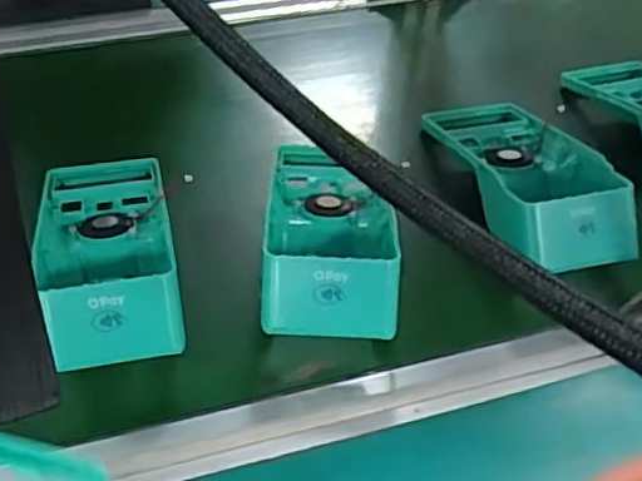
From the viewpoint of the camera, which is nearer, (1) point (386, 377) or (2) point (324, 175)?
(1) point (386, 377)

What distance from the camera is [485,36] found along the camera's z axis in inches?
29.61

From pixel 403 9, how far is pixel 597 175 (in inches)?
13.06

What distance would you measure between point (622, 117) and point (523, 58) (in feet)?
0.543

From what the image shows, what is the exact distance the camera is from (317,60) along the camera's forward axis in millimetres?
742

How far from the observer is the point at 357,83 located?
0.763 m

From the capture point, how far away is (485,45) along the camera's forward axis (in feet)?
2.449

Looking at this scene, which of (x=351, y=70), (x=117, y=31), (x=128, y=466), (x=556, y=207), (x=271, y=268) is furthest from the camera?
(x=351, y=70)

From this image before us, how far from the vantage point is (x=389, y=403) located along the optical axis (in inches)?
17.00

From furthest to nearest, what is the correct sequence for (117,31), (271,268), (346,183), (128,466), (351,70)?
(351,70)
(117,31)
(346,183)
(271,268)
(128,466)

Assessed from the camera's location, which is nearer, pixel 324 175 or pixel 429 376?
pixel 429 376

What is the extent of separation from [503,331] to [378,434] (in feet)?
0.393

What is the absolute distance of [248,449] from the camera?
16.09 inches

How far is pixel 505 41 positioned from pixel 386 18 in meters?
0.119

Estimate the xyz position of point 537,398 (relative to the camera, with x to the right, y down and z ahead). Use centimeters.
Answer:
(12.5, 9.2, 44.5)

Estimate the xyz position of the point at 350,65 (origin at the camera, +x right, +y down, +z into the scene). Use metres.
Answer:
(0.029, -0.173, 0.754)

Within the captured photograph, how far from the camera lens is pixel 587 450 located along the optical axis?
1.400 feet

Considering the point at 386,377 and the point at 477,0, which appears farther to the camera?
the point at 477,0

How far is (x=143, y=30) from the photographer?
27.13 inches

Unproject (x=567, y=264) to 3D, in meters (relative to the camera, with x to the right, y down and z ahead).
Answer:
(0.154, 0.015, 0.484)

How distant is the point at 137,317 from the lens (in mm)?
416

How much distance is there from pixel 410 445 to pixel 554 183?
0.236 meters

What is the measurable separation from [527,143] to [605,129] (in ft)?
0.297
